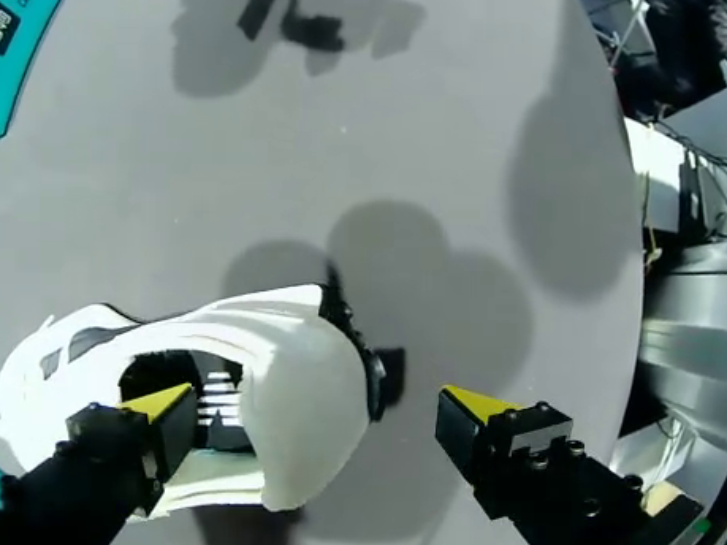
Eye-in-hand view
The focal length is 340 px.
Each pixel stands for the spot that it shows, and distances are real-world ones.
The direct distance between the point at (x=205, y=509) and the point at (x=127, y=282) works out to 18.1 cm.
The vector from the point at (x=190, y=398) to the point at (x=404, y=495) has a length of 18.0 cm.
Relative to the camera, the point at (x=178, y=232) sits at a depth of 18.9 cm.
